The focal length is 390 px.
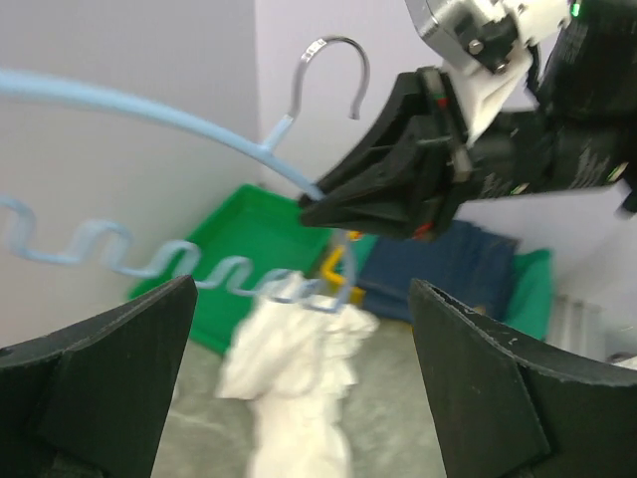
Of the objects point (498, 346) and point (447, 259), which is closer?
point (498, 346)

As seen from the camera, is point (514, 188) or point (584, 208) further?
point (584, 208)

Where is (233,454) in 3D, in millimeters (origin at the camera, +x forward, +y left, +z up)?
(552, 119, -304)

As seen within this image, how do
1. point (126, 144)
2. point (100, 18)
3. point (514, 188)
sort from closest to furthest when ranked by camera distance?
1. point (514, 188)
2. point (100, 18)
3. point (126, 144)

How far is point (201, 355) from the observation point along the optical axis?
656 millimetres

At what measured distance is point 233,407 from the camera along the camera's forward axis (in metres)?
0.60

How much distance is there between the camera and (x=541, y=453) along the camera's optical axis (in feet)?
0.21

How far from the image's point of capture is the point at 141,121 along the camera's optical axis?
621mm

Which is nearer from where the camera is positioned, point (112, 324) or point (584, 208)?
point (112, 324)

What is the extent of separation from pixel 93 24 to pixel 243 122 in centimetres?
37.0

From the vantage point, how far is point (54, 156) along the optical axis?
52.2 cm

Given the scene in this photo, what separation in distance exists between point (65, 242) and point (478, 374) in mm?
652

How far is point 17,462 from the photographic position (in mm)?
66

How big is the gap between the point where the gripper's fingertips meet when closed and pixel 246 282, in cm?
63.4

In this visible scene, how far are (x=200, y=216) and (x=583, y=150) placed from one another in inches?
29.10

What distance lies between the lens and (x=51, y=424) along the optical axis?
70 millimetres

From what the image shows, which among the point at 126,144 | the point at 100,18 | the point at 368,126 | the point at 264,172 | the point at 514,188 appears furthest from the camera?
the point at 264,172

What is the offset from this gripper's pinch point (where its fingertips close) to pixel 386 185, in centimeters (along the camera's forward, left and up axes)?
(8.4, -4.7, 5.1)

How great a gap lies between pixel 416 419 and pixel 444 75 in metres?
0.54

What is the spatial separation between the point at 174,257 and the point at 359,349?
38.8 cm

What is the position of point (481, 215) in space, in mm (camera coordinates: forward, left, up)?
(767, -324, 51)

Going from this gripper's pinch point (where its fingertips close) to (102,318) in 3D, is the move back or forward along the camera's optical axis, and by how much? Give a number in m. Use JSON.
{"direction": "back", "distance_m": 0.049}

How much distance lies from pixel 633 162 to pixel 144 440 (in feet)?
0.95

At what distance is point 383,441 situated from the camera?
57.5cm

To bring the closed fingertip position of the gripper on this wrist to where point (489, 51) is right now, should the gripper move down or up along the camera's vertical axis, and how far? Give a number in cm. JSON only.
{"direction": "up", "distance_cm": 10.0}

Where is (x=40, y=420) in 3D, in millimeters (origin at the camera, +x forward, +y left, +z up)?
(67, 48, -31)

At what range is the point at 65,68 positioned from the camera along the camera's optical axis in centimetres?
49.3
